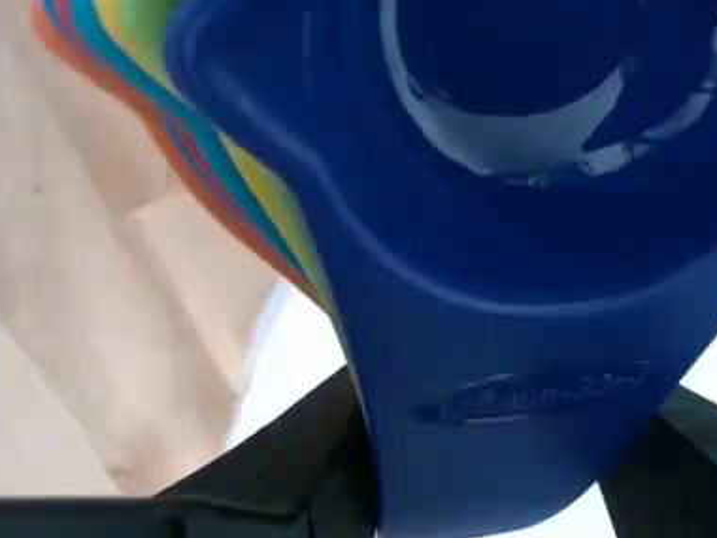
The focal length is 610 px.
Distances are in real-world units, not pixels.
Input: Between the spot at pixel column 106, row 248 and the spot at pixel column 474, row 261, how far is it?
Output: 17.3 centimetres
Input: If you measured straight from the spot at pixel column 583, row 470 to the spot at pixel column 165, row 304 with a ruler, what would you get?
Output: 16.5 centimetres
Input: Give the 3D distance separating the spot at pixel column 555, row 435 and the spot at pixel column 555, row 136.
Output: 3.8 centimetres
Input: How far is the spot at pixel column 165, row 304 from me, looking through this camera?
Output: 21.6 centimetres
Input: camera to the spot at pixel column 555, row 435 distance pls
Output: 7.7 centimetres
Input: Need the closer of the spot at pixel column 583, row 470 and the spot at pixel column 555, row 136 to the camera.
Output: the spot at pixel column 555, row 136
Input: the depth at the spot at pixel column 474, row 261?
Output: 6.2 centimetres
